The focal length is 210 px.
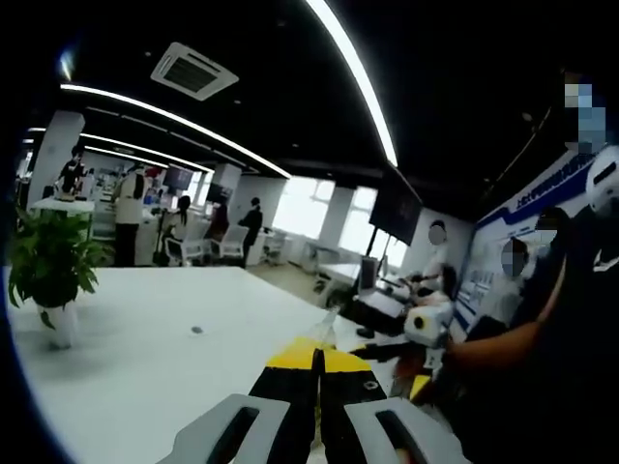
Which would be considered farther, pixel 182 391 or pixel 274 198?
pixel 274 198

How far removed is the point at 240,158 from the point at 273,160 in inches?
48.04

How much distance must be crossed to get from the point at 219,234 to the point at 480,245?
4.497m

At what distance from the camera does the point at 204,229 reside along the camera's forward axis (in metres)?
2.514

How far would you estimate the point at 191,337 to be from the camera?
1.589 feet

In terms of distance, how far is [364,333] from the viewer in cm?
88.2

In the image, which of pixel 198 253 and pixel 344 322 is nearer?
pixel 344 322

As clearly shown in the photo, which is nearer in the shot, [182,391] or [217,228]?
[182,391]

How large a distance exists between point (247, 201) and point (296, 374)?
20.831 ft

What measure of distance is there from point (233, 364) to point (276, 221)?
17.007ft

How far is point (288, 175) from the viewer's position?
526.5 cm

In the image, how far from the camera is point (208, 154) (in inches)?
194.09

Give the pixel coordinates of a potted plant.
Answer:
[48, 266]

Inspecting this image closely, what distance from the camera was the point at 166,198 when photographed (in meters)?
2.466

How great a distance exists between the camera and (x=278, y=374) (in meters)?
0.074

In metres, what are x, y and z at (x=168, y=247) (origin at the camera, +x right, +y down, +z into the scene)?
(-1.929, -0.036, 2.097)

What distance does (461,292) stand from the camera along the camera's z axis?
305.3 centimetres

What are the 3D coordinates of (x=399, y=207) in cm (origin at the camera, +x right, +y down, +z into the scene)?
(46.8, -25.4, 111.8)
